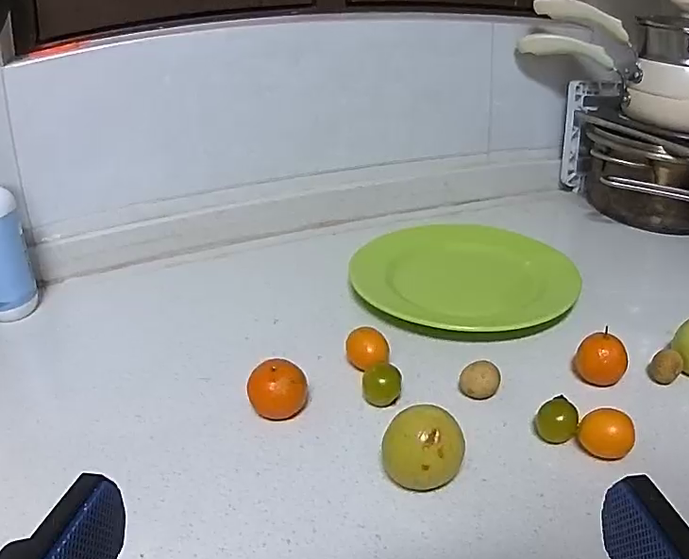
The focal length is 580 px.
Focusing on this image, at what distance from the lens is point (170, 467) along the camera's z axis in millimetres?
346

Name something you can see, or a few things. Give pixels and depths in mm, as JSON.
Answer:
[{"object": "big yellow-green fruit", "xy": [423, 448], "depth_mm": 305}, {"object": "tabletop", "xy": [201, 551], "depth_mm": 286}, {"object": "green plate", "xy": [465, 278], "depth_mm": 556}]

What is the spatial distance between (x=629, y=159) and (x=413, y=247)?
1.011ft

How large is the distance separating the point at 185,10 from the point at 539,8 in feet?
1.413

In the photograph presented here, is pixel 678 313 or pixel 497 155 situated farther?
pixel 497 155

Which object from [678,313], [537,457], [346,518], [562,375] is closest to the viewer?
[346,518]

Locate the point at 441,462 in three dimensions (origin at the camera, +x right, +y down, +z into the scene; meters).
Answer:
(0.053, 0.101, 0.306)

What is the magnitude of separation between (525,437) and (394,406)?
9.3cm

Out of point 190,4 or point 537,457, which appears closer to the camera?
point 537,457

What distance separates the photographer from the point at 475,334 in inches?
18.60

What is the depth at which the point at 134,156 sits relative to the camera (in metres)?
0.598

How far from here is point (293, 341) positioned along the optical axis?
475 mm

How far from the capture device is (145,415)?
394 mm

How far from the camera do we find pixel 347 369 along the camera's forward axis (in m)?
0.438

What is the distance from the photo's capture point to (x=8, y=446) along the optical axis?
0.359m

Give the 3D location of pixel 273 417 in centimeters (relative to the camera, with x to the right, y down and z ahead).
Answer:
(-4.8, 9.2, 38.0)

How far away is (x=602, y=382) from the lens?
39.4cm

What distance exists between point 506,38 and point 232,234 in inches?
17.18
